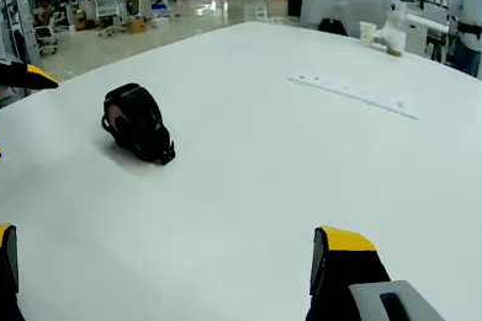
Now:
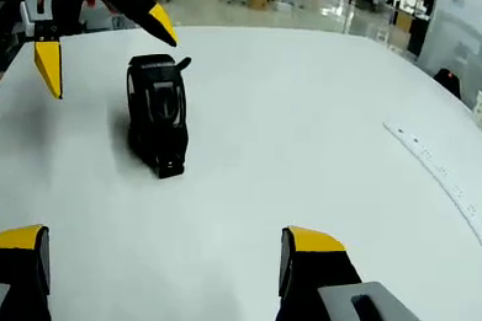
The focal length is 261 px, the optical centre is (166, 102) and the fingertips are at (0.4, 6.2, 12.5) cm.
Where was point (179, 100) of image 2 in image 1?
[155, 109]
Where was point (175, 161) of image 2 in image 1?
[168, 150]
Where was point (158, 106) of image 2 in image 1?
[147, 115]
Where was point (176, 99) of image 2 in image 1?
[154, 108]
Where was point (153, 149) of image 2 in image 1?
[152, 148]
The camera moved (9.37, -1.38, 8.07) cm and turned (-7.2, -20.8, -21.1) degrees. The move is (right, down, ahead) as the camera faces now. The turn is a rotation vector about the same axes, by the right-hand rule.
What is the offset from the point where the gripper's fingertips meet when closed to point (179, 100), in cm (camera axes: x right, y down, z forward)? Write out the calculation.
Match in image 1: (155, 109)
Lens distortion: small
With the camera's turn undone = (155, 109) rotated by (7.2, 20.8, 21.1) degrees = (255, 89)
Disparity in x = 255 − 179 = 76 px
Pixels from centre = 255 − 166 = 89 px
Depth = (focal length × move right − pixels from centre × move ahead) ÷ disparity = (261 × 9.37 − 89 × 8.07) ÷ 76 = (2445.57 − 718.23) ÷ 76 = 1727.34 ÷ 76 = 22.7 cm
Right of the camera = (x − centre x) × depth ÷ focal length = (179 − 166) × 22.7 ÷ 261 = 1.1 cm
Down from the camera = (y − centre y) × depth ÷ focal length = (100 − 102) × 22.7 ÷ 261 = -0.2 cm
Offset = (right, down, depth) − fingertips = (1.1, -0.2, 22.7) − (0.4, 6.2, 12.5) = (0.7, -6.4, 10.2) cm
Between the fingers? no
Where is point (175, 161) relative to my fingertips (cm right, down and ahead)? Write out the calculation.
Match in image 1: (168, 150)
Lens distortion: small
With the camera's turn undone = (168, 150) rotated by (7.2, 20.8, 21.1) degrees = (252, 134)
Disparity in x = 252 − 175 = 77 px
Pixels from centre = 252 − 166 = 86 px
Depth = (focal length × move right − pixels from centre × move ahead) ÷ disparity = (261 × 9.37 − 86 × 8.07) ÷ 77 = (2445.57 − 694.02) ÷ 77 = 1751.55 ÷ 77 = 22.7 cm
Right of the camera = (x − centre x) × depth ÷ focal length = (175 − 166) × 22.7 ÷ 261 = 0.8 cm
Down from the camera = (y − centre y) × depth ÷ focal length = (161 − 102) × 22.7 ÷ 261 = 5.1 cm
Offset = (right, down, depth) − fingertips = (0.8, 5.1, 22.7) − (0.4, 6.2, 12.5) = (0.4, -1.1, 10.2) cm
Between the fingers? no
